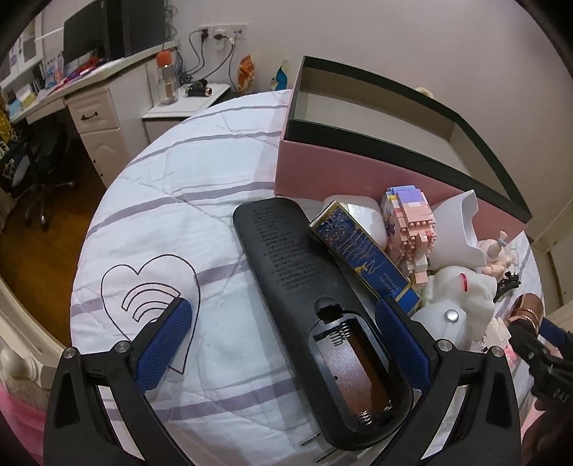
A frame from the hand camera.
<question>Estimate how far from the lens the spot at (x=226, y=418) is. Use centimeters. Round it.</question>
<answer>~7 centimeters</answer>
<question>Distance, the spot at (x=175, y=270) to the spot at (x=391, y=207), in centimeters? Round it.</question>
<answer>~13 centimeters</answer>
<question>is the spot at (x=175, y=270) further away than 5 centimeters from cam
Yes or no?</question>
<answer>yes</answer>
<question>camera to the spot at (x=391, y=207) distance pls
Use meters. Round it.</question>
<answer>~0.12 meters</answer>
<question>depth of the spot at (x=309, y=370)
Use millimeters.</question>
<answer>~80 millimeters</answer>
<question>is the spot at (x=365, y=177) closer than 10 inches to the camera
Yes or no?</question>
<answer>yes</answer>
